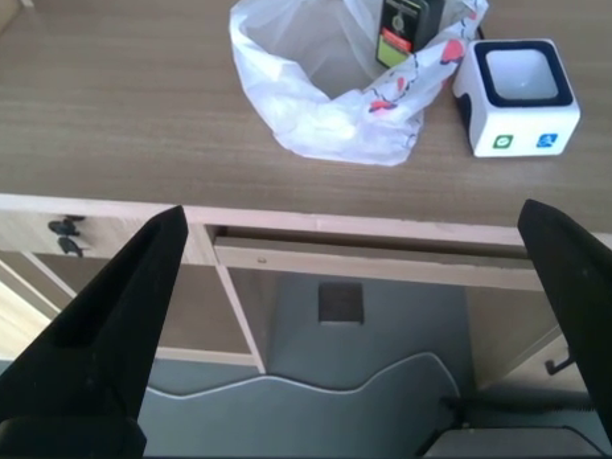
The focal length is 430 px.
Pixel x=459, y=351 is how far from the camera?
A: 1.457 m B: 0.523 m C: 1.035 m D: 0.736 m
C: 1.035 m

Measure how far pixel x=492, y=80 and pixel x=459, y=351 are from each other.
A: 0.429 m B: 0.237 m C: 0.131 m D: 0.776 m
D: 0.776 m

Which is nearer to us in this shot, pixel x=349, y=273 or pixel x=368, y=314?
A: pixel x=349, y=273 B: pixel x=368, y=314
A: pixel x=349, y=273

